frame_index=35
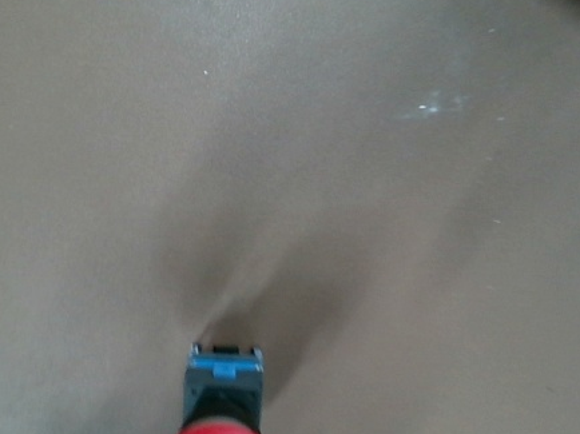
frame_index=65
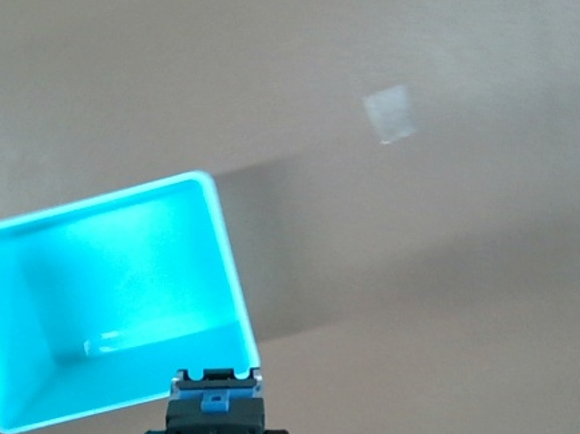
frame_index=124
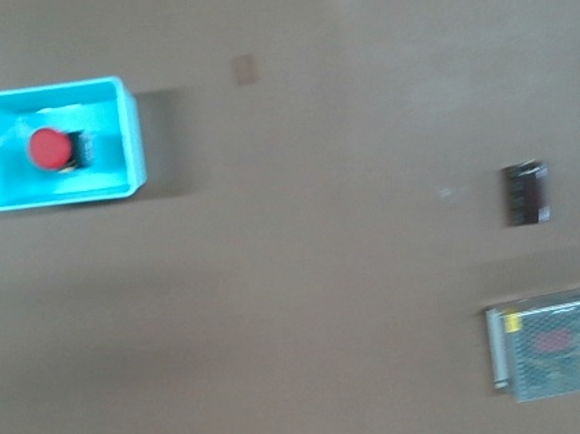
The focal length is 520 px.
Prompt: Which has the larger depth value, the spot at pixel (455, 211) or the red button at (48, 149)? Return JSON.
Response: {"answer": "spot at pixel (455, 211)"}

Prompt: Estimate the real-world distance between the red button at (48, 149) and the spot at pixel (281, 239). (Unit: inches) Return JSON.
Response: {"answer_in": 9.8}

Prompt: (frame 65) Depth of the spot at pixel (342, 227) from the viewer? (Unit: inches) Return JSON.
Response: {"answer_in": 12.9}

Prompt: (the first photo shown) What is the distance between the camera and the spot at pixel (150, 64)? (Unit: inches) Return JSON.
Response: {"answer_in": 7.9}

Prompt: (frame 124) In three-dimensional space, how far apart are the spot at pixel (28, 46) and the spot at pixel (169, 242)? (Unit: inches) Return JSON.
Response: {"answer_in": 9.8}

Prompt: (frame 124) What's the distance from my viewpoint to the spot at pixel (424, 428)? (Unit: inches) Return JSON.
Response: {"answer_in": 23.2}

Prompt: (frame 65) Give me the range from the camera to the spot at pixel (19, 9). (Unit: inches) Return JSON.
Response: {"answer_in": 11.7}

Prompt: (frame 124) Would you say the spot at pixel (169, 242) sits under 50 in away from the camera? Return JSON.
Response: {"answer": true}

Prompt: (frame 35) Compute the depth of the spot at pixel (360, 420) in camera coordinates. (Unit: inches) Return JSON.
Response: {"answer_in": 8.8}

